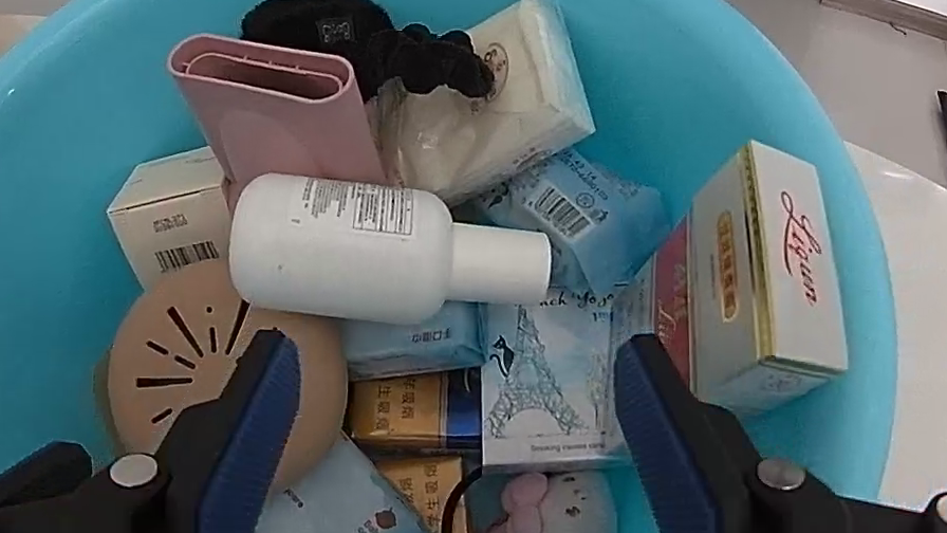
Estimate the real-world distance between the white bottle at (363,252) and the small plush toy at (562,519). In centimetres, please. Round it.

~10 cm

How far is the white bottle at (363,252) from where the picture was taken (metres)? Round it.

~0.17 m

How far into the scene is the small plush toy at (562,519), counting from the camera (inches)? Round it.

~7 in

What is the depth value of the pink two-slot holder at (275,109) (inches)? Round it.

~7 in

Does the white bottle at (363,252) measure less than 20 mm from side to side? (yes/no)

no

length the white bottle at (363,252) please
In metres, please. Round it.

~0.09 m

